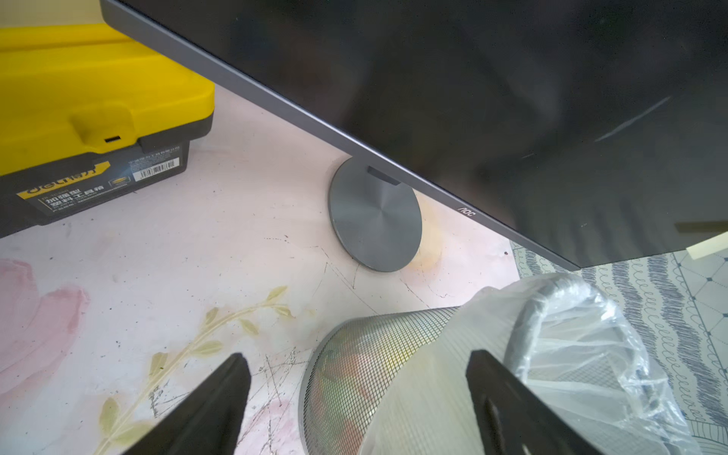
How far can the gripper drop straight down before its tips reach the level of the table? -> 251 mm
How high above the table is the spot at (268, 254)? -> 0 mm
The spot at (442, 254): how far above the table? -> 0 mm
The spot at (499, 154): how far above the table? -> 252 mm
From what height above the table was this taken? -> 341 mm
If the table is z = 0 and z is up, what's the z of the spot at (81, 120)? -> 154 mm
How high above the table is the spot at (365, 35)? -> 263 mm
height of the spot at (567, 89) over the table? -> 307 mm
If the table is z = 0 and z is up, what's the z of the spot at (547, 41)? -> 314 mm
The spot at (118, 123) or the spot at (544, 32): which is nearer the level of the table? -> the spot at (118, 123)
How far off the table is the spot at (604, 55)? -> 327 mm
